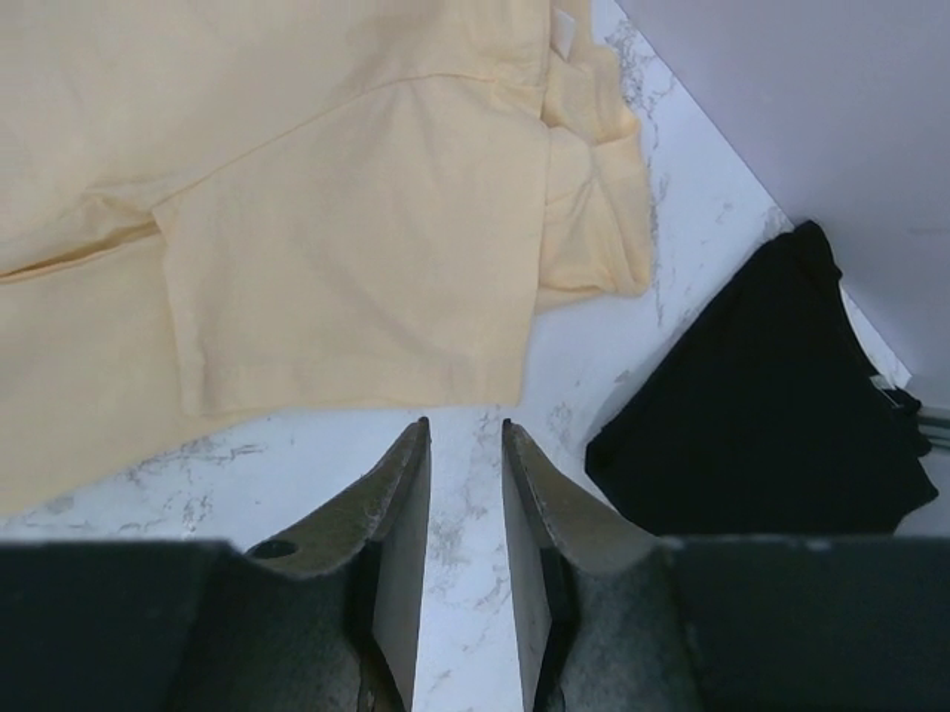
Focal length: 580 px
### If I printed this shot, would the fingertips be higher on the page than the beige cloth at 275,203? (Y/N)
N

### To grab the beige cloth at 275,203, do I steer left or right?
left

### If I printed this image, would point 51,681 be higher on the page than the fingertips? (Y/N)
N

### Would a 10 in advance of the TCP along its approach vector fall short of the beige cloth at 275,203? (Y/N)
N

